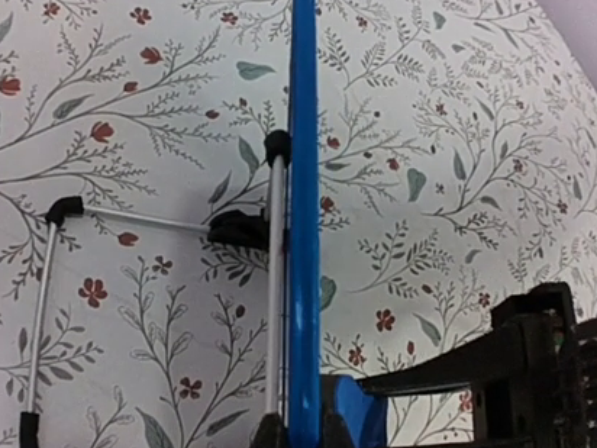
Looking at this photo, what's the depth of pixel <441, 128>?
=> ~43.9cm
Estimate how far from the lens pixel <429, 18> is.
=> ~49.7cm
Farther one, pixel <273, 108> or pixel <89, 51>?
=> Pixel <273, 108>
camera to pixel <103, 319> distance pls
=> ~26.7cm
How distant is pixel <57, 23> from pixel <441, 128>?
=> ~34.1cm
